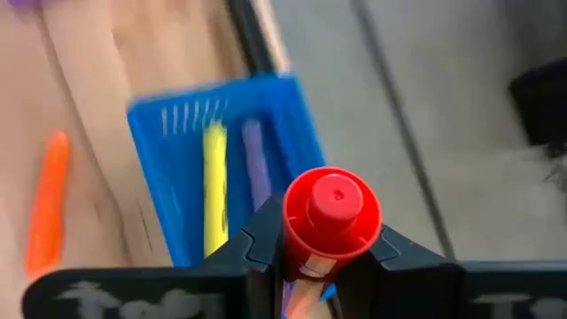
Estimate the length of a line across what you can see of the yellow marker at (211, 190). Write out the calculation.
True size ~ 1.7 cm
Edge pixels: (203, 190), (226, 190)
Size in pixels = 226 - 203 = 23 px
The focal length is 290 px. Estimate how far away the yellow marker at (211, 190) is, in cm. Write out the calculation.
Distance = focal length * true size / size in pixels = 290 * 1.7 / 23 = 21.4 cm
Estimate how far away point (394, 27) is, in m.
1.374
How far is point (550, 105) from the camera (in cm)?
152.7
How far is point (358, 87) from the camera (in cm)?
121.9
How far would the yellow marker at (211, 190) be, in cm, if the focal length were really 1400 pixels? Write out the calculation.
Distance = focal length * true size / size in pixels = 1400 * 1.7 / 23 = 103.5 cm
